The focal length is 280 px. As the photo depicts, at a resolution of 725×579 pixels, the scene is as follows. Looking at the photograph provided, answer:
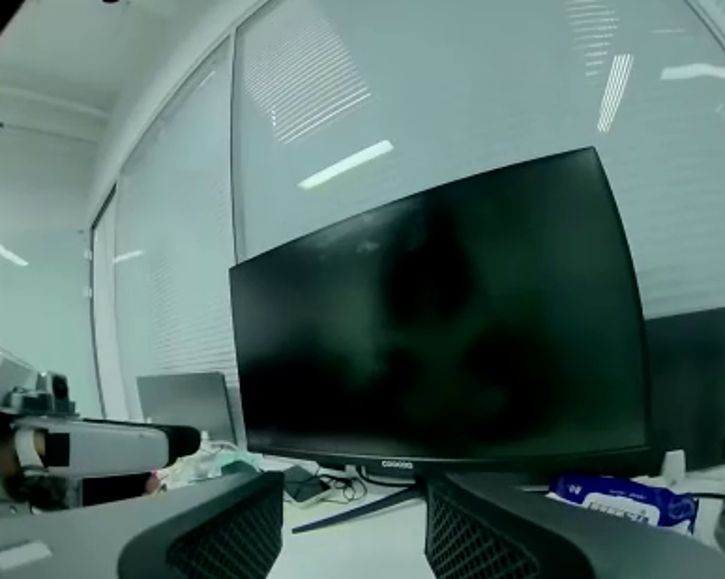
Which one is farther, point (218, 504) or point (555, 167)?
point (555, 167)

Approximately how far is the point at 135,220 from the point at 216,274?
0.922 metres

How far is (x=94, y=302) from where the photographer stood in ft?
5.641

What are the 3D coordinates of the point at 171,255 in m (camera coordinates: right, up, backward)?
(-0.737, 0.153, -0.977)

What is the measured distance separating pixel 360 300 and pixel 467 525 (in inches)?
12.97

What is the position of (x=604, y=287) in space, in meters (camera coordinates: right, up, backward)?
(0.257, 0.011, -0.252)

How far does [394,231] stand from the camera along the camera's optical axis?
14.67 inches

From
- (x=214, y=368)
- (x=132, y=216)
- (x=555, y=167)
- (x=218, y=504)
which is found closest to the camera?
(x=218, y=504)

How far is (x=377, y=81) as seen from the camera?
22.88 inches

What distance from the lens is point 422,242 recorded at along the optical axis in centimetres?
35.3

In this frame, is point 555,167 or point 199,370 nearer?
point 555,167

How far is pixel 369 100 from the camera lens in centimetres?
58.7

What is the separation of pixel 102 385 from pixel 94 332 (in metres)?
0.420

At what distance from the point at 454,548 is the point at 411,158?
57.5cm

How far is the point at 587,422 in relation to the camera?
0.238m

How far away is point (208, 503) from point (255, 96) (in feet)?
3.436

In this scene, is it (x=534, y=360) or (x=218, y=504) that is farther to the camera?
(x=534, y=360)

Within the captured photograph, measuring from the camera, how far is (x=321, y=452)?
38.1cm

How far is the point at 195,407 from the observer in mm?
769

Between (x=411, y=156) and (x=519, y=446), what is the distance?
512 millimetres

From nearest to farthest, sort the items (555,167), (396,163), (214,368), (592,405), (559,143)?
(592,405), (555,167), (559,143), (396,163), (214,368)

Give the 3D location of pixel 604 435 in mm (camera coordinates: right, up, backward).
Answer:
(267, -147, -226)

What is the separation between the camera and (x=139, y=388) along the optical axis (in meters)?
1.035
